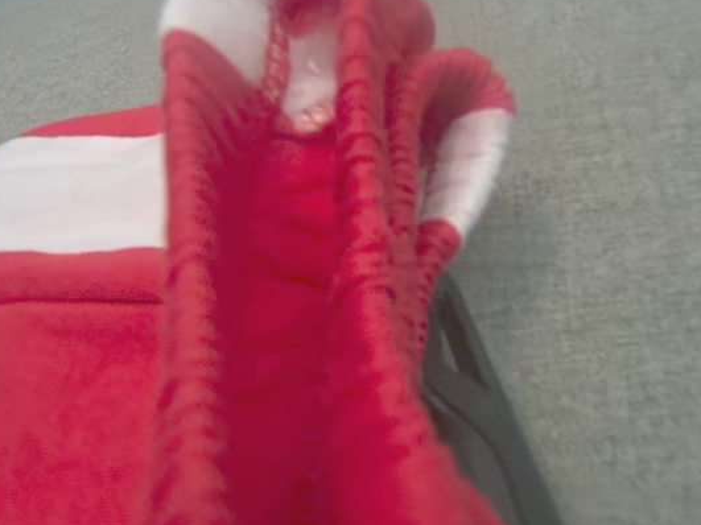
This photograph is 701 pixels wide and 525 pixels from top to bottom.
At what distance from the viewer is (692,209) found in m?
0.10

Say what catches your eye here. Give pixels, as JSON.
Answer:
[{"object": "gathered waistband", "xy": [293, 235]}]

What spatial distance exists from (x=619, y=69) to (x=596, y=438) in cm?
7.9

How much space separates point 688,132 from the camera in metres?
0.11

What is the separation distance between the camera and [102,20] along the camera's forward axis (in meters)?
0.25

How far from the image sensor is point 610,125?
122mm

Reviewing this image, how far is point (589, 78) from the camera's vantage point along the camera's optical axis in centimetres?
13.2

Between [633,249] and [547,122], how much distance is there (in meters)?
0.04

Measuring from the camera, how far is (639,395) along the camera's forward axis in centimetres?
9.2

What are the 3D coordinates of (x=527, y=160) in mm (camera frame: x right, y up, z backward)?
(34, 20, -123)

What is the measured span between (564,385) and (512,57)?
81mm

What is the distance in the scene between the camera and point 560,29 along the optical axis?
0.474 feet

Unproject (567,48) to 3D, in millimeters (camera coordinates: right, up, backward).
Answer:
(49, 48, -140)

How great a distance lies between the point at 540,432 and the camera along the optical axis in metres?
0.09
